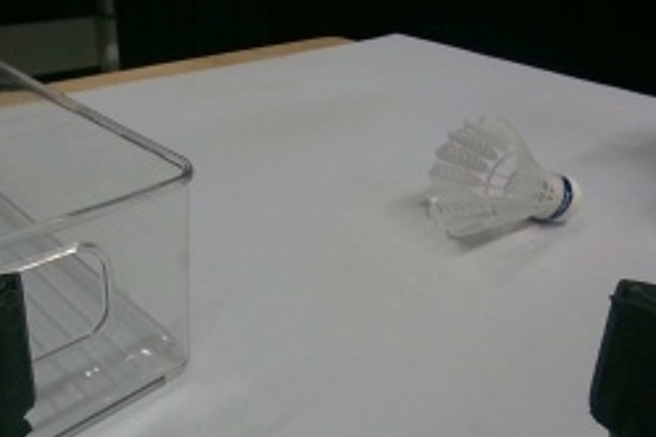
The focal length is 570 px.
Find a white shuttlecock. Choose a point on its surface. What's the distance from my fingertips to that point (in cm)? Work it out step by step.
Where the fingertips would meet: pixel (307, 314), depth ≈ 11.4 cm
White shuttlecock: pixel (464, 201), depth ≈ 30.4 cm
Ahead = object depth - fingertip depth = 30.4 - 11.4 = 19.0 cm
Right of the fingertips ≈ 10.0 cm
Down from the fingertips ≈ -4.8 cm
Straight-line distance = √(ahead² + right² + down²) = √(19.0² + 10.0² + (-4.8)²) = 22.0 cm
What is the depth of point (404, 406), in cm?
20.3
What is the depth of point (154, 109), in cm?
43.7
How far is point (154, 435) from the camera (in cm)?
18.5
